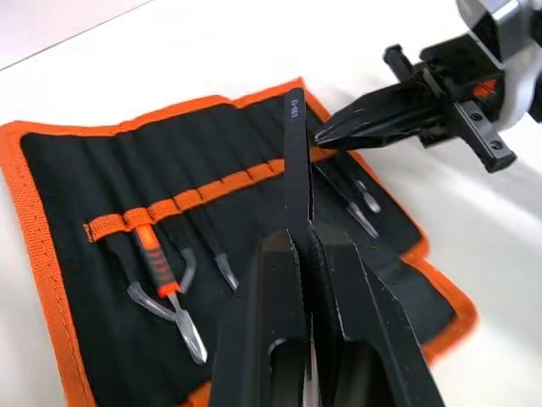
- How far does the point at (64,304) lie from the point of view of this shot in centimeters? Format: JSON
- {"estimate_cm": 15.4}
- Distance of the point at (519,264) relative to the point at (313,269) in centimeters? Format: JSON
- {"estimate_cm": 25.0}
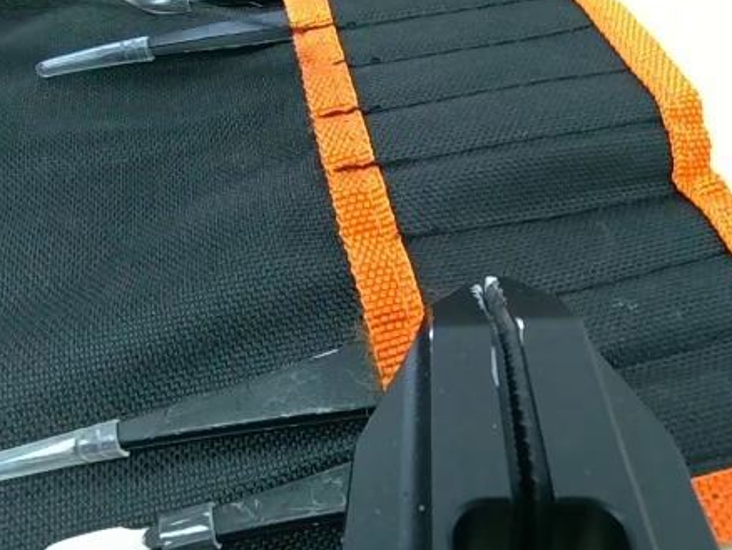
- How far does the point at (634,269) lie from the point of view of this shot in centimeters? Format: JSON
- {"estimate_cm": 11.0}
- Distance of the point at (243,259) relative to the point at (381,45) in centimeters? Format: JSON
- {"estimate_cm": 6.3}
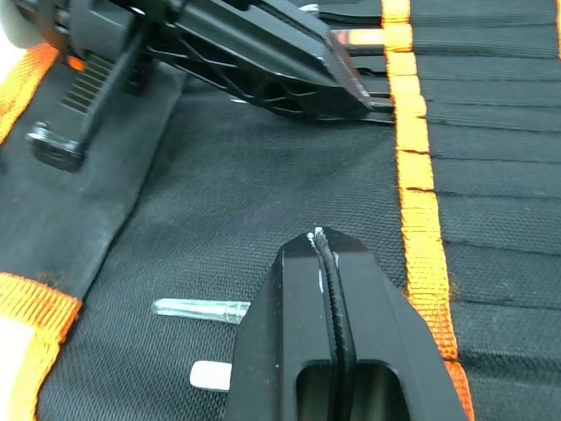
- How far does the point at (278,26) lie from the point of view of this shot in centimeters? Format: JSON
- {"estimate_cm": 12.5}
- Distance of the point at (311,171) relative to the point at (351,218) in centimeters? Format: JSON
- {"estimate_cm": 2.5}
